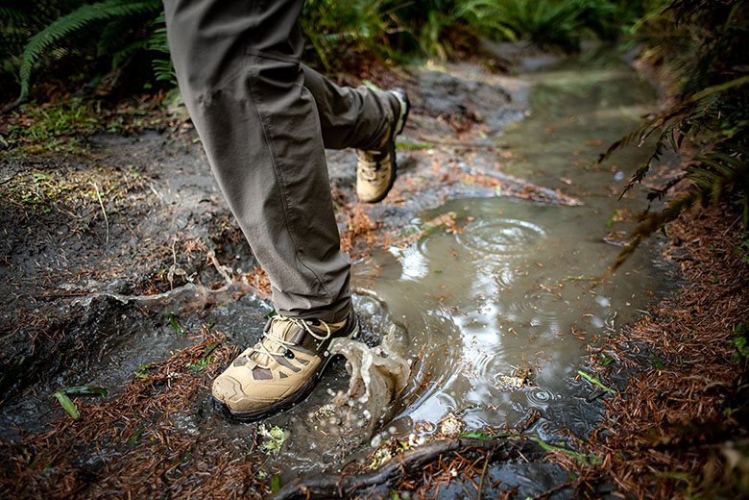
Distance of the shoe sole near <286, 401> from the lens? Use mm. 864 mm.
